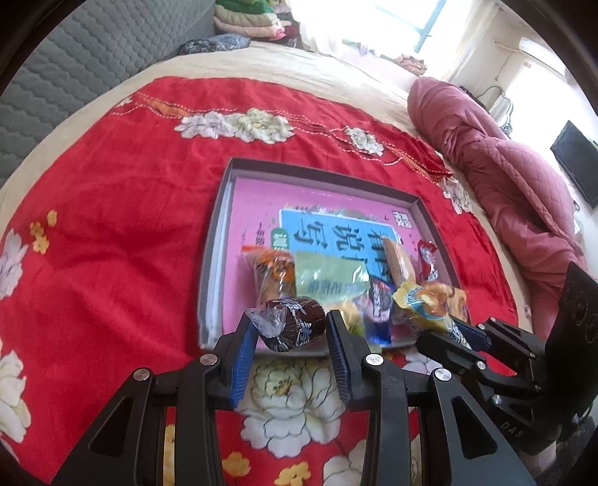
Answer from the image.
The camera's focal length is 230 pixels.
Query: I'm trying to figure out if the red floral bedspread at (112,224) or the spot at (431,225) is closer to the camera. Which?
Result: Closer: the red floral bedspread at (112,224)
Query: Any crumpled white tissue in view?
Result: No
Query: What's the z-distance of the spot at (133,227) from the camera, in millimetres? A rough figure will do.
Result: The spot at (133,227) sits about 198 mm away.
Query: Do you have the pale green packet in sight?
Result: Yes
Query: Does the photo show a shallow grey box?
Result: Yes
